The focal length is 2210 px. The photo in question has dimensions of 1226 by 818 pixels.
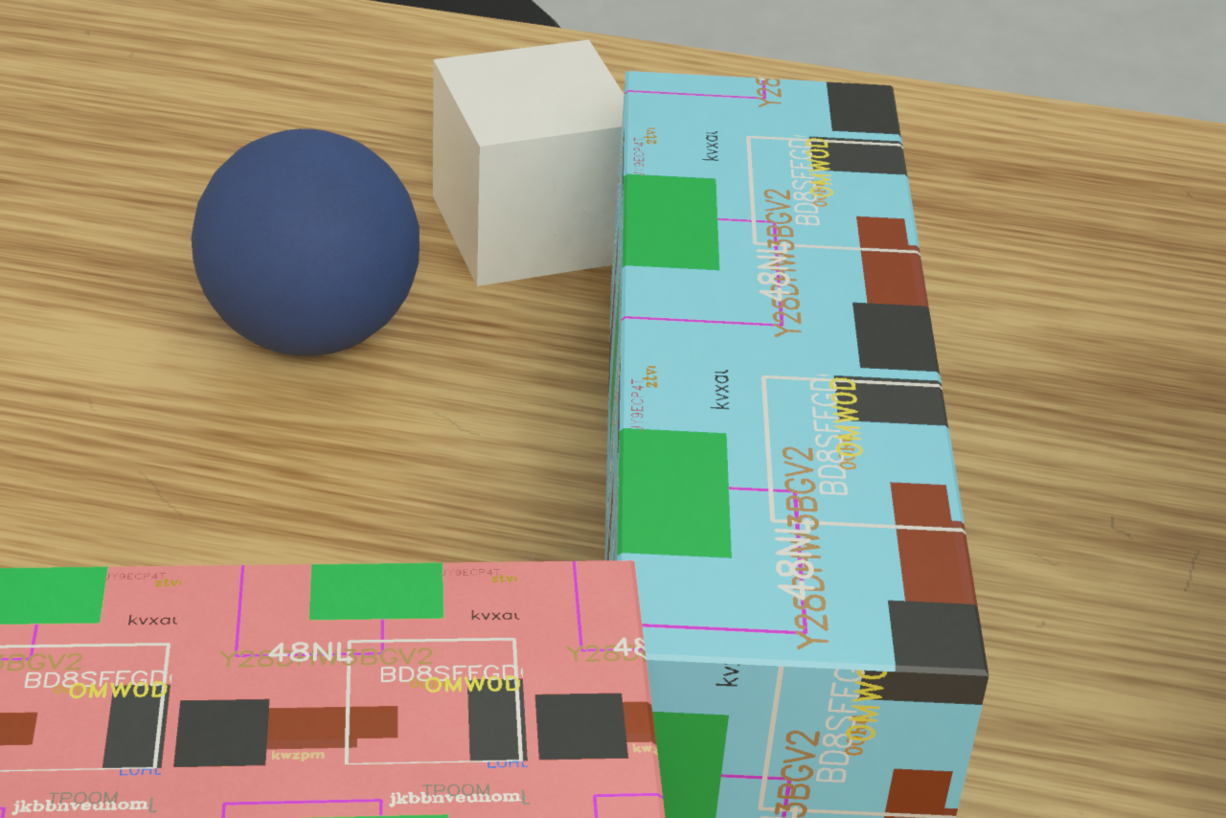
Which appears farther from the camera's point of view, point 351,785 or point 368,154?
point 368,154

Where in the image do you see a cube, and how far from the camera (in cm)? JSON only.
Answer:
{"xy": [528, 159], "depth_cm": 57.0}

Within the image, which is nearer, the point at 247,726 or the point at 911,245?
the point at 247,726

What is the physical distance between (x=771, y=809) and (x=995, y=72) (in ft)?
6.698

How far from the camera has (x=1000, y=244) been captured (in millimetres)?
619

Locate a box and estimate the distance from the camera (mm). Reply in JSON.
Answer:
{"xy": [785, 456], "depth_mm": 438}

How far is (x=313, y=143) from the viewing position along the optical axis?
1.762 ft

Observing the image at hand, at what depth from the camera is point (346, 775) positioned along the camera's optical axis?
322 mm

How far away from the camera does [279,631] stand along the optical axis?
0.343 m

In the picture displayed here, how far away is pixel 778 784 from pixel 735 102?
0.192m

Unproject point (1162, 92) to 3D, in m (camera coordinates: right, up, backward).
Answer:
(0.588, 0.339, -2.363)

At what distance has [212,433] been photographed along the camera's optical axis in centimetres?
53.8

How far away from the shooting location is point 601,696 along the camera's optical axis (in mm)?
336

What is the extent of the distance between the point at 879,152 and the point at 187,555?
7.40 inches

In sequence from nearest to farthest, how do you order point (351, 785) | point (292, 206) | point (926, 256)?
point (351, 785)
point (292, 206)
point (926, 256)

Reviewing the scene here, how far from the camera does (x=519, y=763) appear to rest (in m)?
0.325

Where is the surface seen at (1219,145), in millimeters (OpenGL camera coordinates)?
(183, 80, -667)

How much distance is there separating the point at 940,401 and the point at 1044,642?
76 mm

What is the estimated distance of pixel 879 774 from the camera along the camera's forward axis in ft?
1.353
